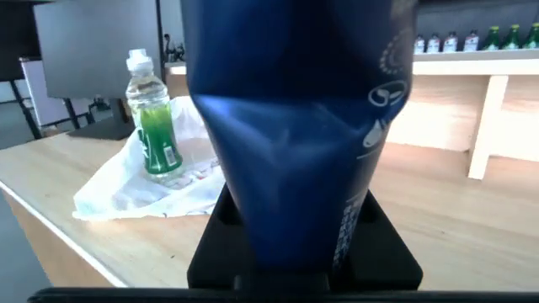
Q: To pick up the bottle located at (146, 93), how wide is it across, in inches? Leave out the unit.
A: 2.5
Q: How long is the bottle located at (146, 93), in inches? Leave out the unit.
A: 9.6
